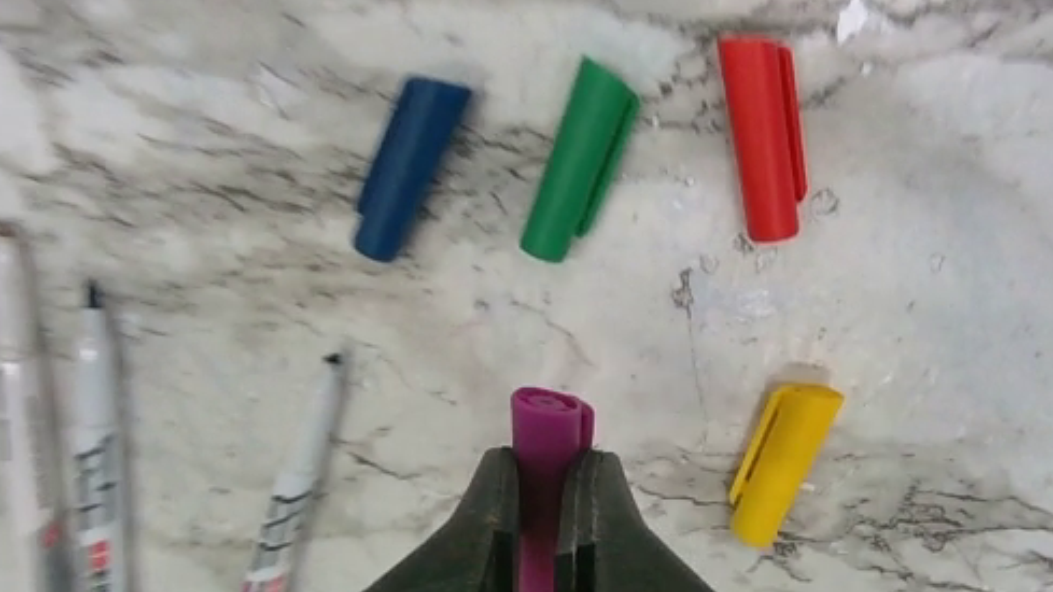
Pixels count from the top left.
(1) Suppose the picture is mirrored left-to-right. Is the green cap near [599, 115] then to the right or left of the yellow cap near [799, 412]?
Solution: right
(2) Quick one: tapping the blue cap near [427, 110] to move it nearer the red cap near [756, 65]. left or right side, as seen in the image?
Solution: left
(3) A vertical partition drawn in the image halfway between the red cap near [756, 65] and the blue cap near [427, 110] splits the picture in two. Which part holds the blue cap near [427, 110]: right or left?
Solution: left
(4) Viewing this photo upside down, on which side of the purple cap near [552, 423] does the yellow cap near [799, 412] appear: left or right?
Solution: left
